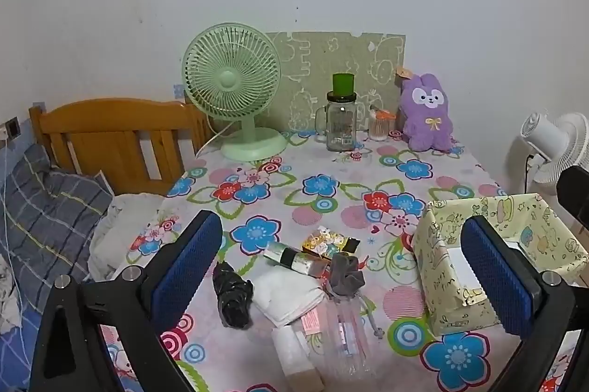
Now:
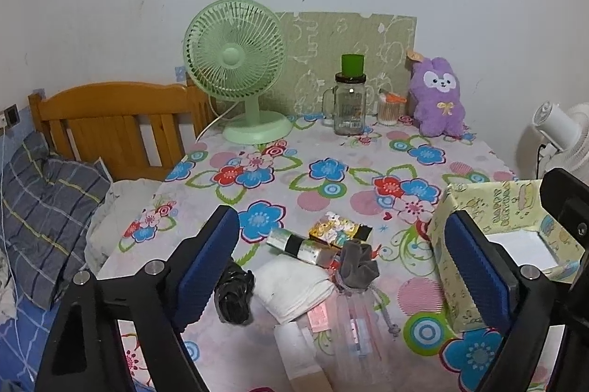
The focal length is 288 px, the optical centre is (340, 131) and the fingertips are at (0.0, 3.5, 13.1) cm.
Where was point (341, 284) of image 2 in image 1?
[331, 292]
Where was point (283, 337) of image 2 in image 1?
[280, 339]
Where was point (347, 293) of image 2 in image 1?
[336, 299]
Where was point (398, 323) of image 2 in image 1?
[383, 327]
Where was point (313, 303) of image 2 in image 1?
[306, 309]
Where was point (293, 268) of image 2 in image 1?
[288, 278]
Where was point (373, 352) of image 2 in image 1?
[359, 352]
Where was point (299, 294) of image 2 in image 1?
[293, 301]
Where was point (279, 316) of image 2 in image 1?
[276, 320]
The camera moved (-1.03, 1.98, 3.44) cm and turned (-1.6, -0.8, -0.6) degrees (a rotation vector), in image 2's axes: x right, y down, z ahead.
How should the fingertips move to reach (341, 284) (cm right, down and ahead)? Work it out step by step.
Match in image 1: (331, 292)
Lens distortion: too large to triangulate
Depth ≈ 28.1 cm
Right of the camera ≈ 0.1 cm
Down from the camera ≈ 16.6 cm
Offset = (right, down, depth) - fingertips = (0.1, 16.6, 28.1) - (0.0, 3.5, 13.1) = (0.1, 13.1, 15.0) cm
Would the fingertips close on that exact spot? no
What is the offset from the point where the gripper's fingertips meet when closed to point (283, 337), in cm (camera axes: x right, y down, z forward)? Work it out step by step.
Match in image 1: (280, 339)
Lens distortion: too large to triangulate
Depth ≈ 23.0 cm
Right of the camera ≈ -5.7 cm
Down from the camera ≈ 20.7 cm
Offset = (right, down, depth) - fingertips = (-5.7, 20.7, 23.0) - (0.0, 3.5, 13.1) = (-5.7, 17.2, 9.9) cm
Would the fingertips close on that exact spot? no
